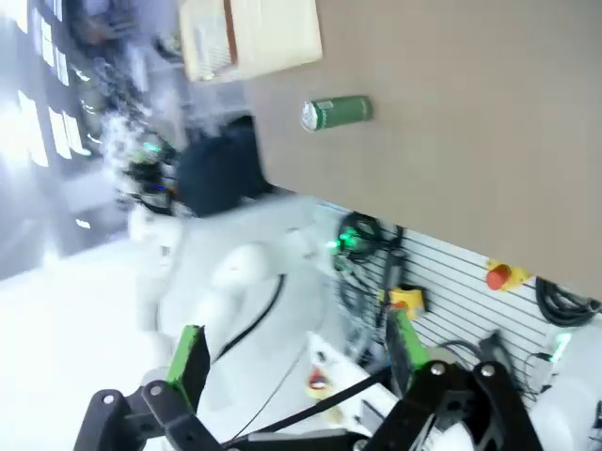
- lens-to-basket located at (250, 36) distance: 559 mm
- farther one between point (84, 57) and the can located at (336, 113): Point (84, 57)
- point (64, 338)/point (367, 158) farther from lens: Point (64, 338)
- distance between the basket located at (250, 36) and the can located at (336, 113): 227 mm
